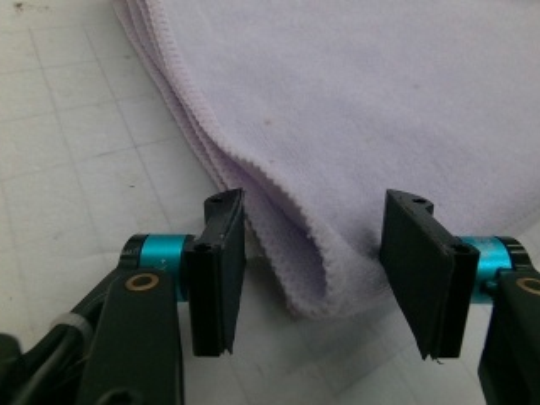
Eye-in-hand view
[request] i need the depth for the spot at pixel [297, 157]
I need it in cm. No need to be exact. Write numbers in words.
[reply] twelve centimetres
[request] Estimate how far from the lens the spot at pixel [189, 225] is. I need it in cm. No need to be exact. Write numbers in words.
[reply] eleven centimetres
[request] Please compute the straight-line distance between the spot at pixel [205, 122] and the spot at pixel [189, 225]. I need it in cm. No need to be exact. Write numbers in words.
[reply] three centimetres
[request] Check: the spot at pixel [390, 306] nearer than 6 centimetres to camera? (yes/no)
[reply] no
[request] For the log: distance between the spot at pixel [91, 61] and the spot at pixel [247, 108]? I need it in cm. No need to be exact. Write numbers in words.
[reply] seven centimetres
